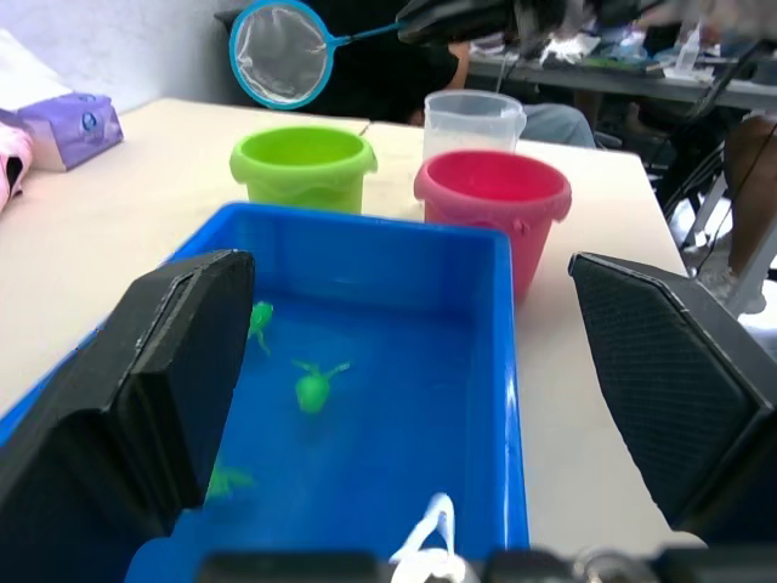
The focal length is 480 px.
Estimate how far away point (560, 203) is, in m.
0.315
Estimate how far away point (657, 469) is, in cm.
7.2
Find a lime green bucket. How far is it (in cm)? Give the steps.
Pixel: (268, 169)
Edges: (231, 158), (364, 173)
Size in pixels = sqrt((364 - 231)^2 + (173 - 158)^2) = 134 px
Real size ≈ 9.7 cm
Distance from the camera = focal length * real size / size in pixels = 480 * 9.7 / 134 = 34.7 cm
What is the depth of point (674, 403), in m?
0.067
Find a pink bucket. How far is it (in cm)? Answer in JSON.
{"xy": [536, 203], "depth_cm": 30.7}
